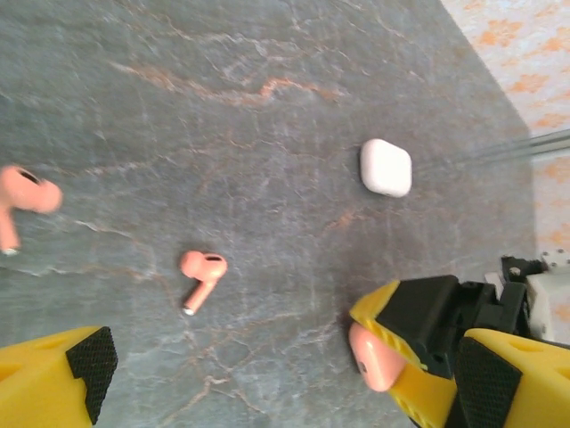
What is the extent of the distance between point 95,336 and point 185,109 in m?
0.138

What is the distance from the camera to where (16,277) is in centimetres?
13.6

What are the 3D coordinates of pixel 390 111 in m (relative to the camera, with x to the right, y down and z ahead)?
(0.107, -0.100, 0.339)

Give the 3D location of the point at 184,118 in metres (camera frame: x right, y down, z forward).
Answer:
(-0.053, -0.053, 0.191)

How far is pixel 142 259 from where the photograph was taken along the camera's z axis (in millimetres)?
168

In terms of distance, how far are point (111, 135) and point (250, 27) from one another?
125mm

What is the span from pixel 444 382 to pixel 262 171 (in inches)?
7.39

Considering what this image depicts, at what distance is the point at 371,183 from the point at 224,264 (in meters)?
0.153

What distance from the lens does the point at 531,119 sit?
67.6 centimetres

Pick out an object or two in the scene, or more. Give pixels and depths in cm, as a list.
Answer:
- white charging case [386,167]: 28.7 cm

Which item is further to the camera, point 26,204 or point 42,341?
point 26,204

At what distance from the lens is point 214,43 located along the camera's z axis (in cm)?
21.0

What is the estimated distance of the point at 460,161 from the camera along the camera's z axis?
443 mm

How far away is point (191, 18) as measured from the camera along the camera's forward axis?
0.201 meters

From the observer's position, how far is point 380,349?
24.0cm

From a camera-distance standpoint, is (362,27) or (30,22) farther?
(362,27)

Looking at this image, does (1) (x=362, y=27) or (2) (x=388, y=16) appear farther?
(2) (x=388, y=16)

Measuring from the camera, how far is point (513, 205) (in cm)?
57.4
